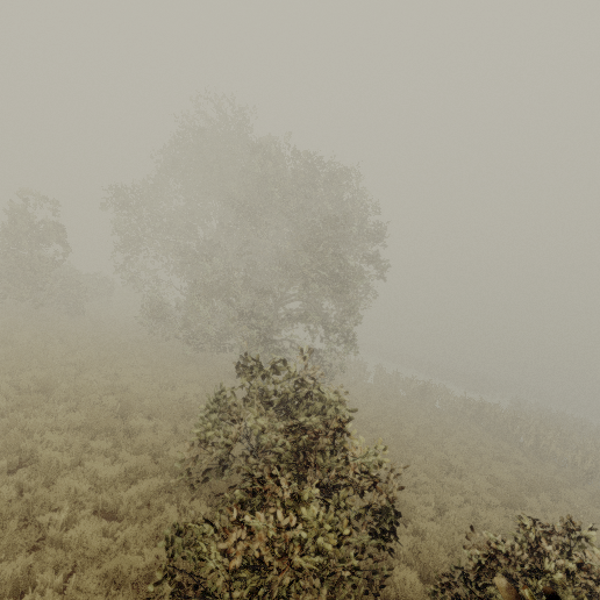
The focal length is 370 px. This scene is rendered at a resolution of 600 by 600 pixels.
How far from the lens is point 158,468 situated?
28.7ft

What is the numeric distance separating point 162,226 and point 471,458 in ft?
69.5

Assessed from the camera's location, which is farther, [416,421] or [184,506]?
[416,421]

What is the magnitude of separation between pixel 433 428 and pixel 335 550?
679 inches

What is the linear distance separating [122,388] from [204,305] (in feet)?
17.4

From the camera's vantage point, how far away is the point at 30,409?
10.1 meters

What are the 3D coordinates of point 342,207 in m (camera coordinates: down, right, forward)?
(-4.67, 2.21, 18.51)

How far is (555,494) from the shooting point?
14.2 metres

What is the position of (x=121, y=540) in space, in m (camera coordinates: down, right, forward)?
(3.95, -2.90, 6.47)

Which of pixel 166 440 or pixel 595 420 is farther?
pixel 595 420

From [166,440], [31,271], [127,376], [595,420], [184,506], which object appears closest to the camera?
[184,506]

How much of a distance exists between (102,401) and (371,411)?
12.7 metres

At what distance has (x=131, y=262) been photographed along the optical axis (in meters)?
25.0

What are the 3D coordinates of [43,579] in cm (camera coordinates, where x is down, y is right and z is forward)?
(373, -339, 535)

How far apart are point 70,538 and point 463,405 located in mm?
24762

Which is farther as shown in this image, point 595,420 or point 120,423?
point 595,420

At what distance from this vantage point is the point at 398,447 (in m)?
14.6

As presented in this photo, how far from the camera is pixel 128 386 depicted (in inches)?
548

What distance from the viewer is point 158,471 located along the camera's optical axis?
8.79m

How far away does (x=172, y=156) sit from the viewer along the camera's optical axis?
82.5 feet

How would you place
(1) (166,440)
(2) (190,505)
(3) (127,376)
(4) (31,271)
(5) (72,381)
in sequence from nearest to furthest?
(2) (190,505) → (1) (166,440) → (5) (72,381) → (3) (127,376) → (4) (31,271)

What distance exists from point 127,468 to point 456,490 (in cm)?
950

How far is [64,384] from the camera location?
1219cm
